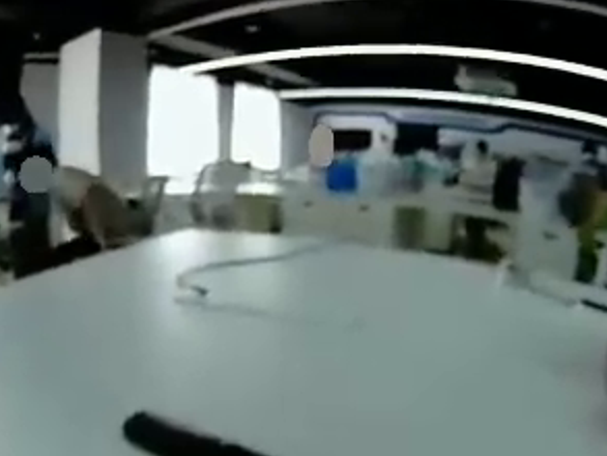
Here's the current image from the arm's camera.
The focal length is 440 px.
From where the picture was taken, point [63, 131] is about 3.45 metres away.
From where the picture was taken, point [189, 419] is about 0.35 metres away.
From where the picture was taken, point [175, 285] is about 0.77 metres away.
